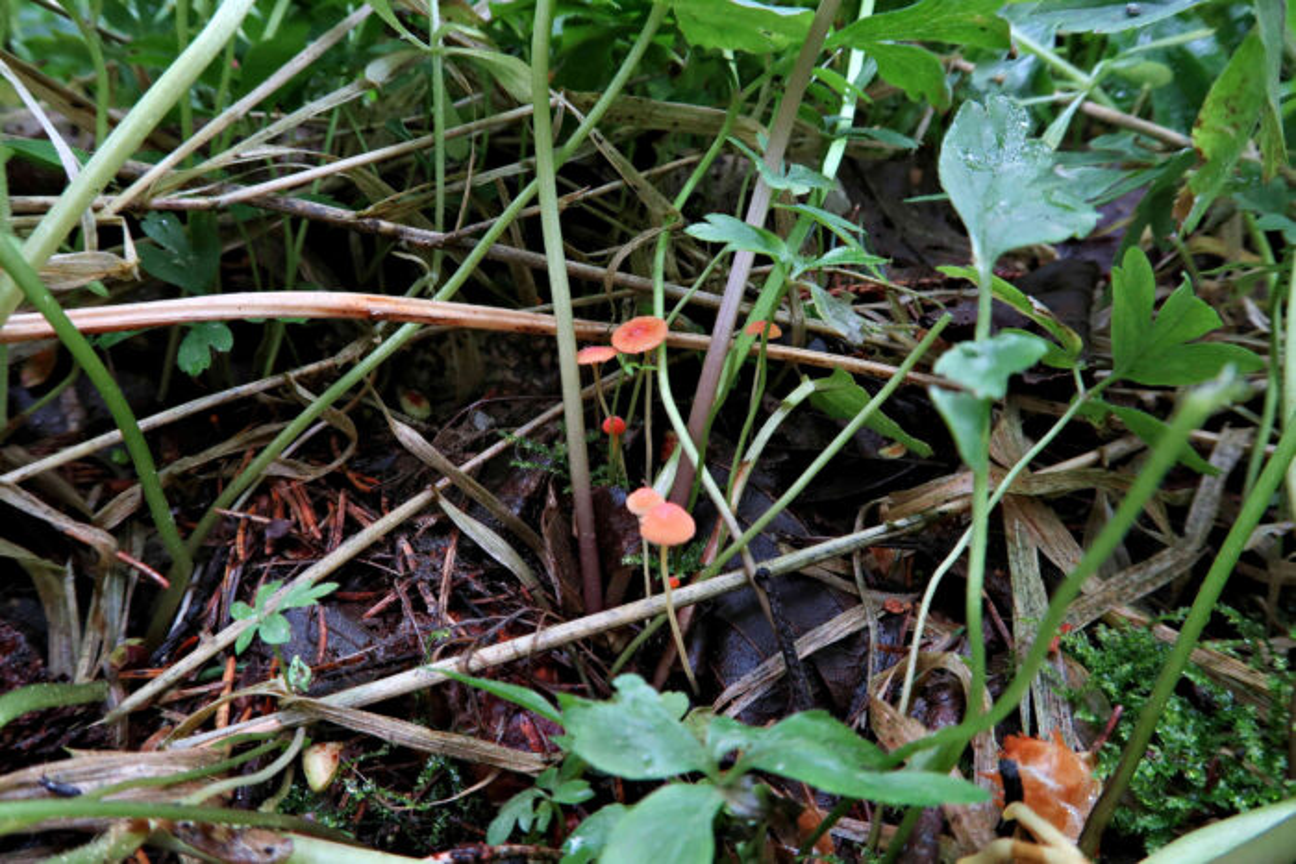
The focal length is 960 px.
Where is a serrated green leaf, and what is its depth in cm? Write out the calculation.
Position in the image: (1226, 124)
Edge pixels: (1185, 234), (1256, 34)
Apparent span = √((1256 - 1185)² + (234 - 34)²) = 212 px
Actual span ≈ 5.7 cm
Distance = focal length · actual span / apparent span = 960 · 5.7 / 212 = 25.8 cm
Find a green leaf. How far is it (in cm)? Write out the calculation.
Position in the image: (834, 759)
Edge pixels: (711, 726), (982, 800)
Apparent span = √((982 - 711)² + (800 - 726)²) = 281 px
Actual span ≈ 5.2 cm
Distance = focal length · actual span / apparent span = 960 · 5.2 / 281 = 17.8 cm
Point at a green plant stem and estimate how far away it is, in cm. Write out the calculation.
Position in the image: (965, 537)
Edge pixels: (898, 707), (1080, 378)
Apparent span = √((1080 - 898)² + (707 - 378)²) = 376 px
Actual span ≈ 9.8 cm
Distance = focal length · actual span / apparent span = 960 · 9.8 / 376 = 25.0 cm
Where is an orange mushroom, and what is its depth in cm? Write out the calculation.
Position in the image: (667, 537)
Edge pixels: (663, 504), (695, 692)
Apparent span = √((695 - 663)² + (692 - 504)²) = 191 px
Actual span ≈ 4.5 cm
Distance = focal length · actual span / apparent span = 960 · 4.5 / 191 = 22.6 cm
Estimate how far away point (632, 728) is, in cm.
18.3
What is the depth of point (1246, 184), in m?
0.325
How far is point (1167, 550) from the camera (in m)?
0.293
